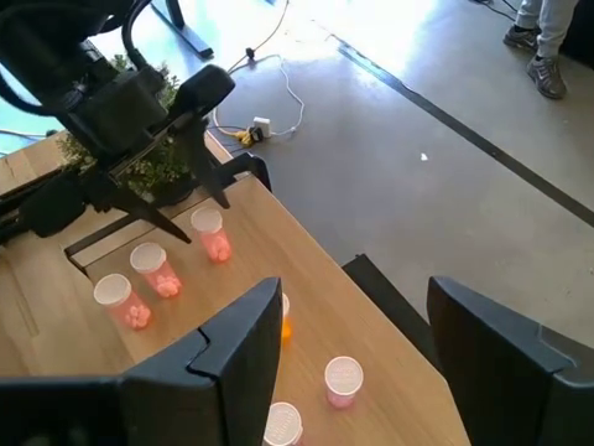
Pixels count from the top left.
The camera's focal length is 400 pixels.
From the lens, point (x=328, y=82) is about 217 cm away.
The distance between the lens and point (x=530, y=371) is 6 cm.
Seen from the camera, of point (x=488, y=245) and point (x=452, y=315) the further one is point (x=488, y=245).
